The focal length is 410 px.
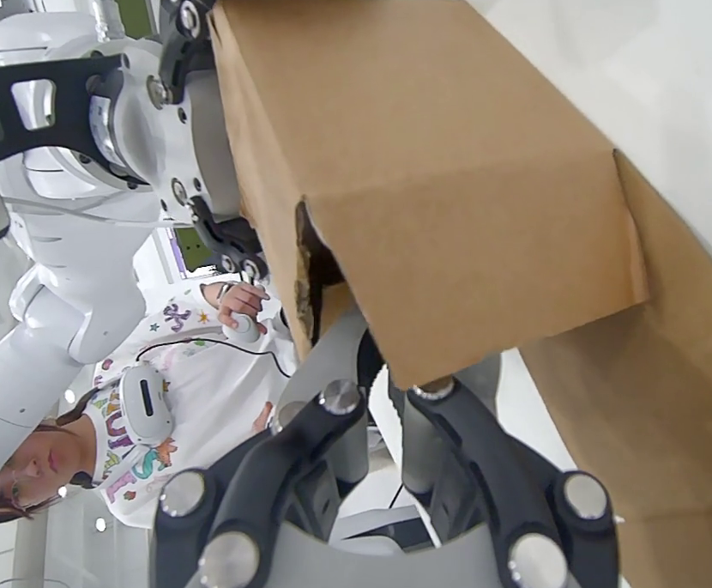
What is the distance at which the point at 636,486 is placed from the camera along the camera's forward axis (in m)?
0.110

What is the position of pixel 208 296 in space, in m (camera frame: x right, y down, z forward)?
(-0.327, 0.002, 0.952)

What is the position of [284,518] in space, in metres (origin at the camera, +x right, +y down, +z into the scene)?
(-0.012, 0.036, 0.068)

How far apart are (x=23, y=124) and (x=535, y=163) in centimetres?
20.3

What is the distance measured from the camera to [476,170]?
0.082m

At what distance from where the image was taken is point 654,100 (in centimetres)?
7.7

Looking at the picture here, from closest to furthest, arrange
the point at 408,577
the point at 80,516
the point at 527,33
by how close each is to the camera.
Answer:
the point at 408,577
the point at 527,33
the point at 80,516

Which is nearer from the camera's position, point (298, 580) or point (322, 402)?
point (298, 580)

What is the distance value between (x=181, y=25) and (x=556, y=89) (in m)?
0.113

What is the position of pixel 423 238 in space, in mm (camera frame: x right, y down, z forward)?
(13, -11, 80)

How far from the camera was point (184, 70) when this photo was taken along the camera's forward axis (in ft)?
0.449

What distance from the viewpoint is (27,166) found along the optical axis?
0.857 ft

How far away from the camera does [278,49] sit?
3.81 inches

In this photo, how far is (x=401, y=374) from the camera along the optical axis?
8.0cm

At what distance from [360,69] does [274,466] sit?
0.088m

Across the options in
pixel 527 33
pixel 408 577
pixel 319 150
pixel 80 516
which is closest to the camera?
pixel 408 577

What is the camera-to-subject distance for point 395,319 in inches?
3.12

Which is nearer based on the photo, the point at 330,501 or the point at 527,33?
the point at 330,501

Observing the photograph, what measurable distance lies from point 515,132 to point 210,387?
2.890 ft

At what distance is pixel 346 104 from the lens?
0.089m

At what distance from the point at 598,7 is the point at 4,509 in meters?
0.997

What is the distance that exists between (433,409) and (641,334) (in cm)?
6.0
